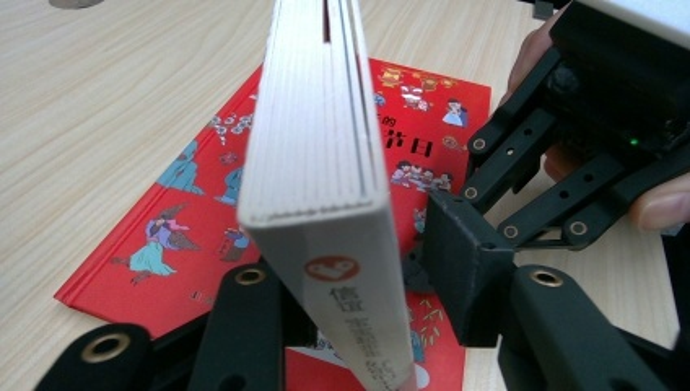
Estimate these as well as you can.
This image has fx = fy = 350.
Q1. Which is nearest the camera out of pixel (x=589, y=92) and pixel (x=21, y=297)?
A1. Pixel (x=589, y=92)

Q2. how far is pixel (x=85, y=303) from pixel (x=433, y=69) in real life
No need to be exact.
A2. About 292 mm

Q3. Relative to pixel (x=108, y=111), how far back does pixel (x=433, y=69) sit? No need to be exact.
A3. About 65 mm

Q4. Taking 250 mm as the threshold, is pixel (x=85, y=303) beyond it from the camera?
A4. No

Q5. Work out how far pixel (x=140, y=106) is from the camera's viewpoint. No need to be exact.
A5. About 249 mm

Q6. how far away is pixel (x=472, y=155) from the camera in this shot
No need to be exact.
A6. About 156 mm

